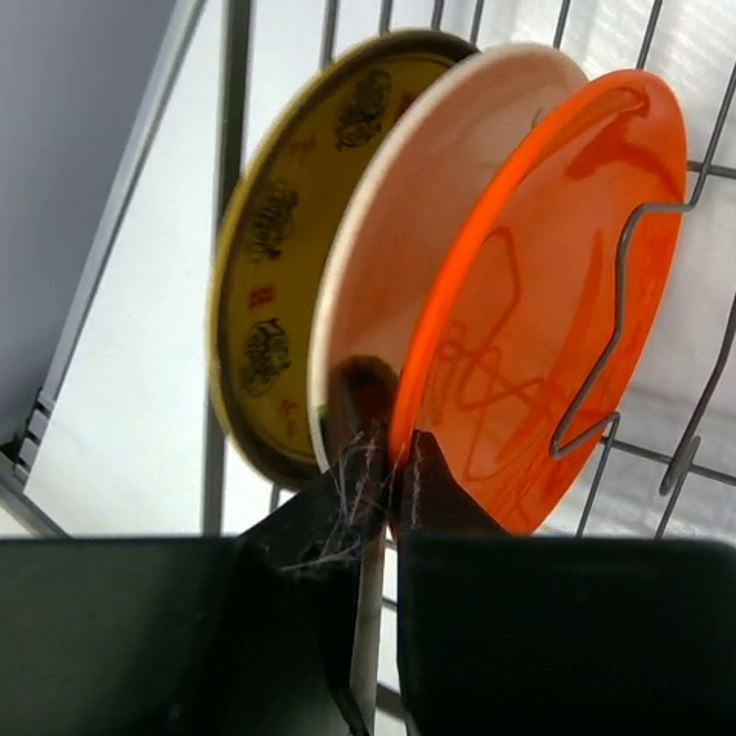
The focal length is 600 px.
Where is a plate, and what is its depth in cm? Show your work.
Pixel: (425, 180)
Opposite edges: (308, 406), (525, 43)
Size in pixels = √((525 − 308)² + (406 − 43)²) = 423 px
Actual size ≈ 10.5 cm
Distance = focal length × actual size ÷ size in pixels = 600 × 10.5 ÷ 423 = 14.9 cm
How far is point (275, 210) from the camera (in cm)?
15.8
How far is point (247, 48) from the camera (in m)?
0.275
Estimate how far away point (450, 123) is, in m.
0.145
